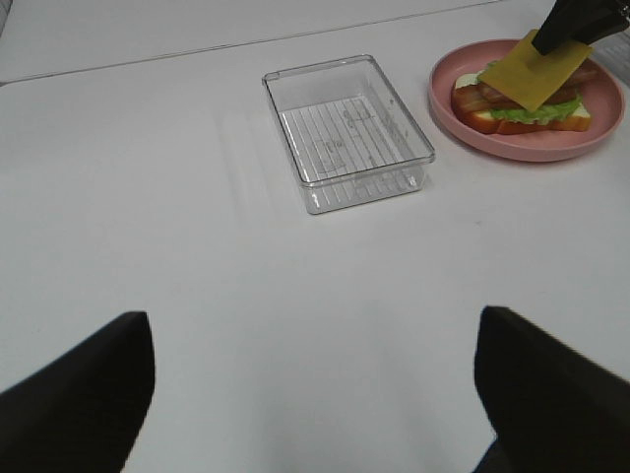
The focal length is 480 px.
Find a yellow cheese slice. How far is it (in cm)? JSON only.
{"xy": [526, 76], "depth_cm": 51.8}
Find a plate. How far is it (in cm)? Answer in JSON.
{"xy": [602, 96], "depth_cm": 55.7}
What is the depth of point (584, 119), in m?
0.53
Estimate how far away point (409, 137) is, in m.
0.50
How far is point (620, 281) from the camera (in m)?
0.42
